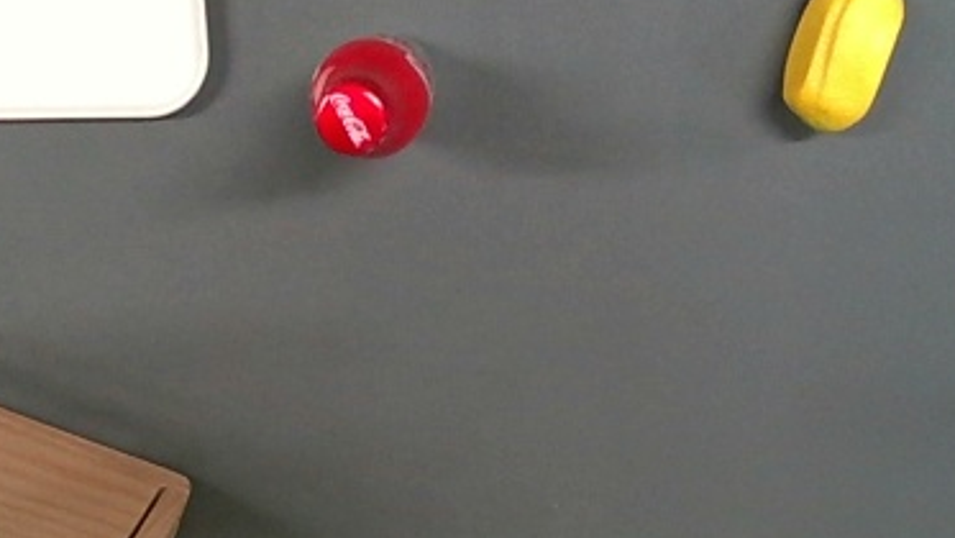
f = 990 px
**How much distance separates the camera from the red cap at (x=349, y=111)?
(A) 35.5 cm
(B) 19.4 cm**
(A) 35.5 cm

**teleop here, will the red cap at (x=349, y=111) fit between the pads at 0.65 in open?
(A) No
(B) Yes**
(A) No

